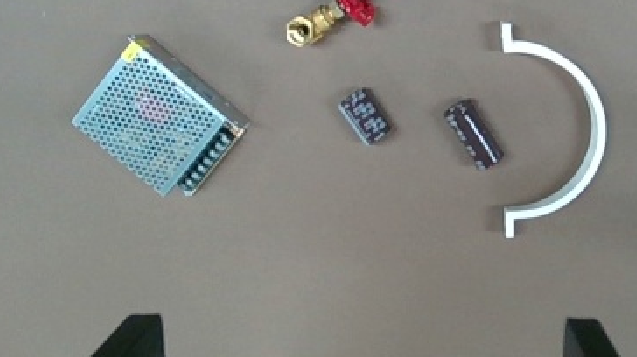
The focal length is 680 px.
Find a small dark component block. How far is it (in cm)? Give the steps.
Location: (464, 118)
Edge pixels: (456, 104), (491, 167)
Span in the image = sqrt((491 - 456)**2 + (167 - 104)**2) = 72 px
True span ~ 6.5 cm
Depth = focal length * true span / span in the image = 680 * 6.5 / 72 = 61.4 cm
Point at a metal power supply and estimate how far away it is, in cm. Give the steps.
Location: (153, 116)
Edge pixels: (106, 75), (215, 165)
Span in the image = sqrt((215 - 106)**2 + (165 - 75)**2) = 141 px
True span ~ 12.7 cm
Depth = focal length * true span / span in the image = 680 * 12.7 / 141 = 61.2 cm
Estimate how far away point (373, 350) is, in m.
0.680
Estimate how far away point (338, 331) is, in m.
0.678
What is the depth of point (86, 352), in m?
0.697
